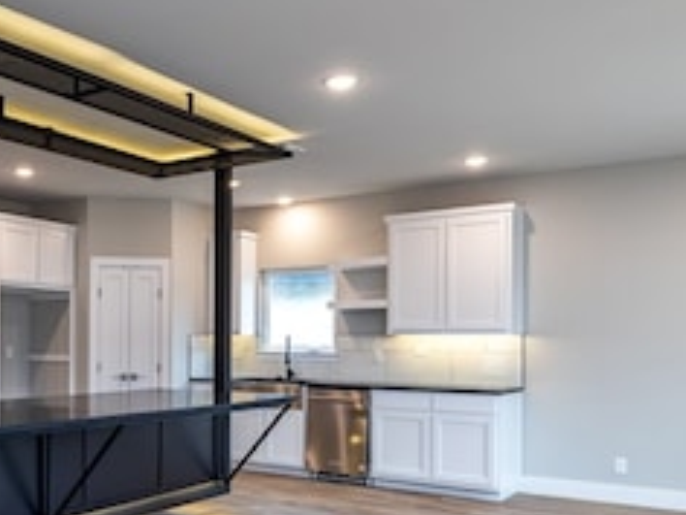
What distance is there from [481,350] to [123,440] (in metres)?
3.47

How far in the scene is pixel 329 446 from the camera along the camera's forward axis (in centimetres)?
708

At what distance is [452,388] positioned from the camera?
22.4 ft

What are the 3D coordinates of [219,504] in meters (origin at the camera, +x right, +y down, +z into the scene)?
(-0.92, 1.85, 5.82)

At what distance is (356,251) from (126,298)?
220 cm

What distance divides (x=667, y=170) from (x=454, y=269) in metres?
1.62

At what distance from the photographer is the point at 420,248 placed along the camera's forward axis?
722 cm

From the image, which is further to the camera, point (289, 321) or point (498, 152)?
point (289, 321)

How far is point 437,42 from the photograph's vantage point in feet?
13.6

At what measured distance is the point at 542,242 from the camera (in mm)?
7188

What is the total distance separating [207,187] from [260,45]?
351 centimetres

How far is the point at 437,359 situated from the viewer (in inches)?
294

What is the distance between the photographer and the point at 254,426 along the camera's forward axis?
7.38 metres

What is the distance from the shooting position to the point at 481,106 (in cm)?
525

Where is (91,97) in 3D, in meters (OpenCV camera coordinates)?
(-1.35, -0.85, 4.23)

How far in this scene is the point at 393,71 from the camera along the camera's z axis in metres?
4.51

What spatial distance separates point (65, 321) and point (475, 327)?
3.65m

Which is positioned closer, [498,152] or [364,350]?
[498,152]

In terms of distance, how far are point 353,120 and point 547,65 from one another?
1254 mm

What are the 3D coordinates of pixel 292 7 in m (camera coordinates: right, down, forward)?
(-0.25, -1.03, 3.59)
